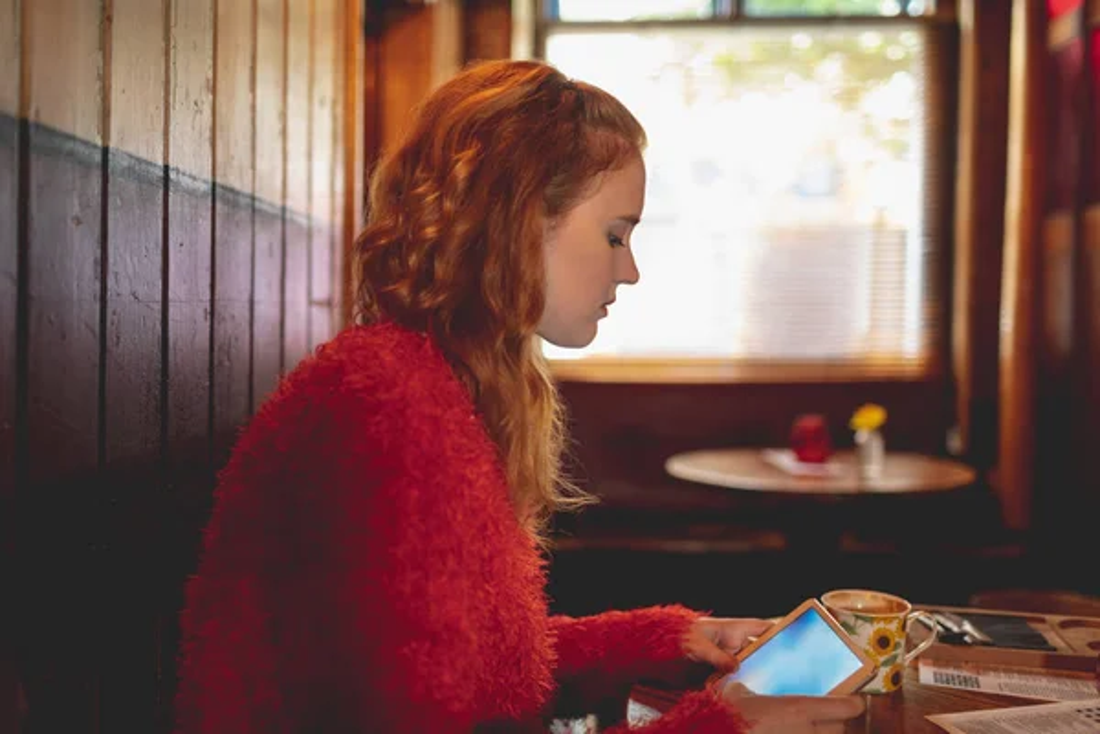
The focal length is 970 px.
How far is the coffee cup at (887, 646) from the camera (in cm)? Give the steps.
Opposite edges: (820, 598), (935, 640)
True span ≈ 14.0 cm
Span in the image = sqrt((935 - 820)^2 + (640 - 598)^2) = 122 px
Depth = focal length * true span / span in the image = 970 * 14.0 / 122 = 111.3 cm
